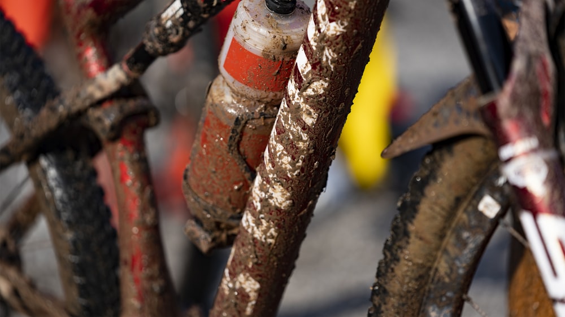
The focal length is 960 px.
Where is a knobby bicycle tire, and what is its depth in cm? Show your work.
Location: (439, 230)
Edge pixels: (402, 315), (482, 137)
Size in the image = sqrt((482 - 402)**2 + (315 - 137)**2) = 195 px
Physical size ~ 21.0 cm
Distance from the camera = focal length * physical size / size in the image = 960 * 21.0 / 195 = 103.4 cm
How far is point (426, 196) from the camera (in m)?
1.02
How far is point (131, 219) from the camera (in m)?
1.26
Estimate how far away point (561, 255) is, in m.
0.85
